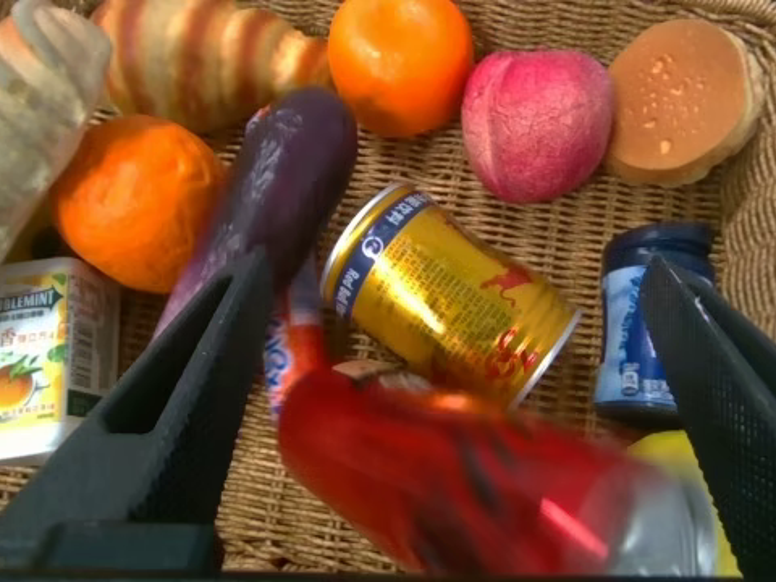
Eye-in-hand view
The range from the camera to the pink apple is 22.3 centimeters.
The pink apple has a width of 6.6 centimeters.
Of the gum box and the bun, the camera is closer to the gum box.
